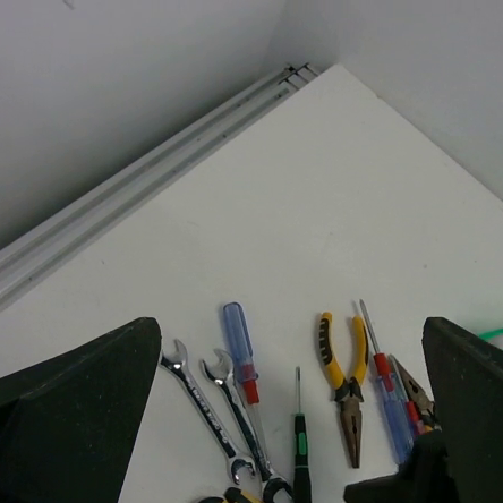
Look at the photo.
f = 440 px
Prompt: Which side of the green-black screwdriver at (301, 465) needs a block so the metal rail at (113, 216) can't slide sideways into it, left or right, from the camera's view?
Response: left

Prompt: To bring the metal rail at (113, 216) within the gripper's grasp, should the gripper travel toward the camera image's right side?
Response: no

